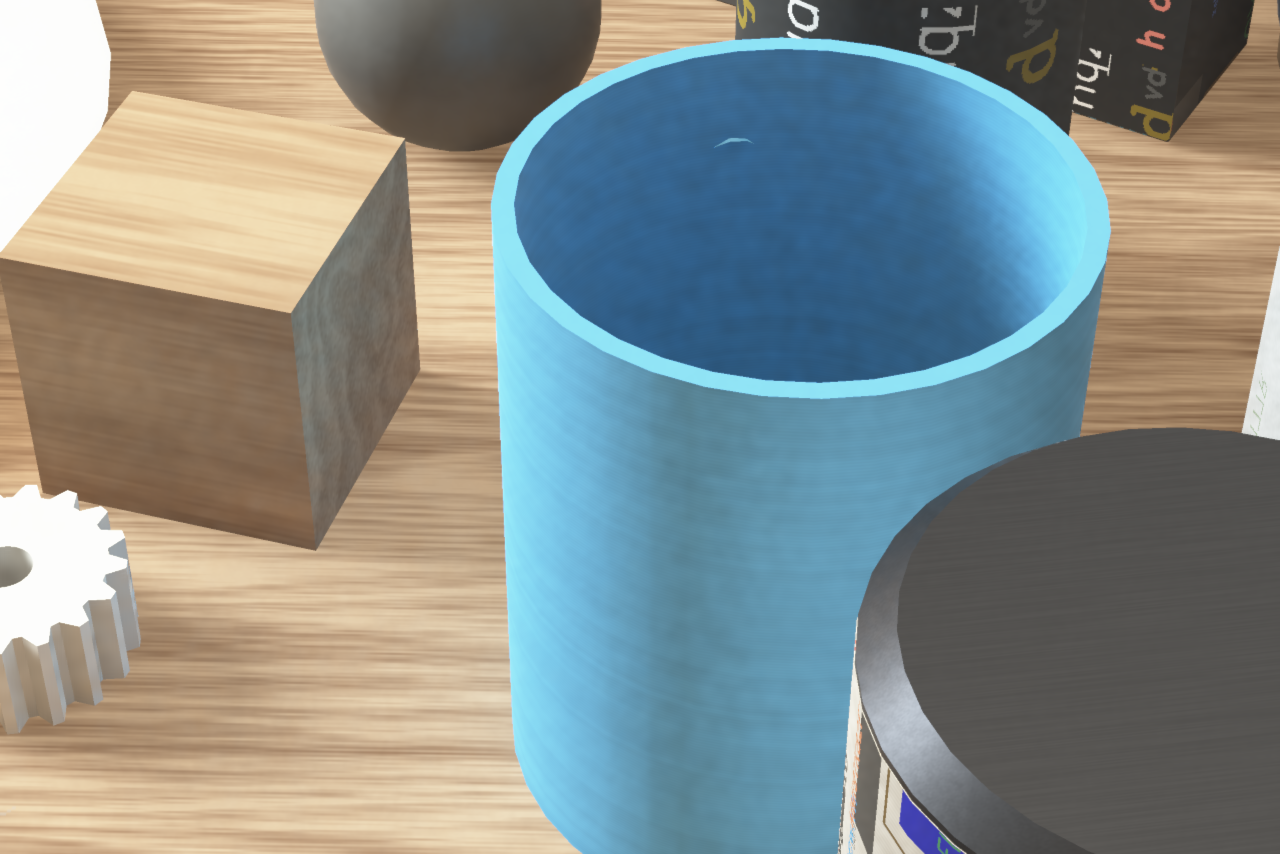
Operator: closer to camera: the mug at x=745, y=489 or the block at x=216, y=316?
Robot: the mug
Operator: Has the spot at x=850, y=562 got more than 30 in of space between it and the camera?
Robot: no
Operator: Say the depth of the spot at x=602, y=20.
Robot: ~22.0 in
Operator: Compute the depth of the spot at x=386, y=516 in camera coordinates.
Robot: ~17.2 in
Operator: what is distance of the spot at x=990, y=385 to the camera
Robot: ~12.4 in
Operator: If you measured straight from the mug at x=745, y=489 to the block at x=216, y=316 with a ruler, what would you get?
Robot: ~4.7 in
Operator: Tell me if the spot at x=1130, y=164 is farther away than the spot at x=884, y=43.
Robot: yes
